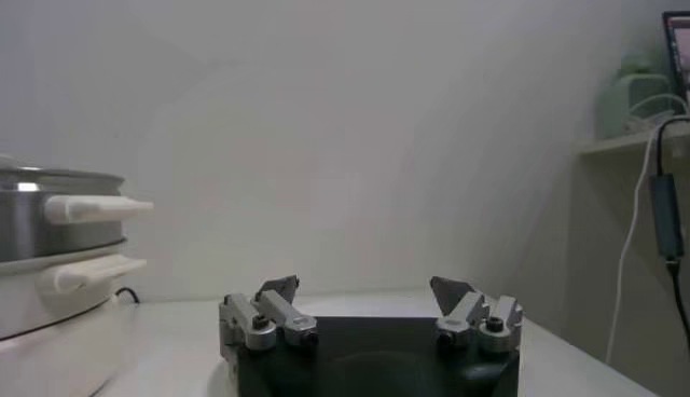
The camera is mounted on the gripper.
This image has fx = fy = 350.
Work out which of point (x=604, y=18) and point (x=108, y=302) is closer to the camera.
Point (x=108, y=302).
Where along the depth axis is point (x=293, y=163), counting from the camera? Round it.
71 cm.
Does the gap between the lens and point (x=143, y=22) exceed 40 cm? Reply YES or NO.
YES.
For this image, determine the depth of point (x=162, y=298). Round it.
69 cm.
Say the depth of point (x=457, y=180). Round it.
75 cm.
